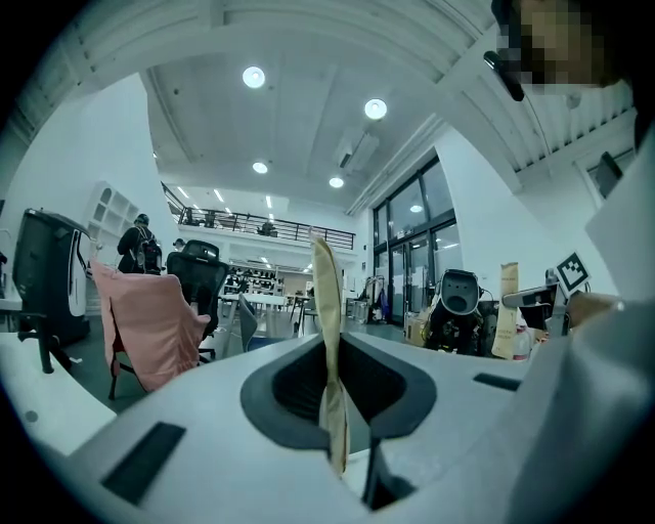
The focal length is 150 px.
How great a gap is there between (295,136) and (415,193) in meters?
4.198

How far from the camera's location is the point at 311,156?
496.4 cm

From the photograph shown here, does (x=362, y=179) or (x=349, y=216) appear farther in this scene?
(x=349, y=216)

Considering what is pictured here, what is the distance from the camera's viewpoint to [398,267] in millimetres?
4328

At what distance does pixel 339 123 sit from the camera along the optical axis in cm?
372.1

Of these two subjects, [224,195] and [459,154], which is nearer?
[459,154]

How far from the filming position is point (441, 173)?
3084 mm

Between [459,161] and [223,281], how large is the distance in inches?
171.44

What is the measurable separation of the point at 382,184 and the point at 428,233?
2538 mm

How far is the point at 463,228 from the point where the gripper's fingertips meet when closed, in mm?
3311

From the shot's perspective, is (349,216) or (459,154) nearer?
(459,154)

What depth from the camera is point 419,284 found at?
3.511 metres

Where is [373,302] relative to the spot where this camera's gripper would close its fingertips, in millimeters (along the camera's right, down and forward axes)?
(1350, 1299, 4551)

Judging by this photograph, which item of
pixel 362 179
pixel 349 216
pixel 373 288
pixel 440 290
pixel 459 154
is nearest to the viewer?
pixel 440 290

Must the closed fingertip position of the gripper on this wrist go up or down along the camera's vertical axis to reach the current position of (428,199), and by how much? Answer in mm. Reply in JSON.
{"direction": "up", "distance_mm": 1642}

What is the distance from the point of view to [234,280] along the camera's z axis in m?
5.073

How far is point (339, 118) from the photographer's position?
3.559m

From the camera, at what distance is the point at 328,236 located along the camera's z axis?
6532mm

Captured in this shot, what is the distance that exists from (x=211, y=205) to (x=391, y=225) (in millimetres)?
8391

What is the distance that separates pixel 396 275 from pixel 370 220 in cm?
257.5

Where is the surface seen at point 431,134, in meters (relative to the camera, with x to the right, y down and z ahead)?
(2.546, -3.142, 2.815)

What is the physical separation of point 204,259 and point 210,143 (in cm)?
611.1

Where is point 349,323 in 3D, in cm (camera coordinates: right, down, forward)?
(56.3, 184.7, 420.4)

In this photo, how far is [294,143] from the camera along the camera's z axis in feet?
14.704

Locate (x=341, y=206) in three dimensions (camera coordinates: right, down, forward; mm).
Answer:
(536, -2492, 6968)

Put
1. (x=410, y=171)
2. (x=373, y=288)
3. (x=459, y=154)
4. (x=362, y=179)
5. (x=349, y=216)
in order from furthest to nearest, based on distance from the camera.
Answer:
(x=349, y=216), (x=362, y=179), (x=373, y=288), (x=410, y=171), (x=459, y=154)

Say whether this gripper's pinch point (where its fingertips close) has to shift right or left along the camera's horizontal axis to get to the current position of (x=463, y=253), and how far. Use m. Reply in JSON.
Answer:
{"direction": "right", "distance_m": 2.368}
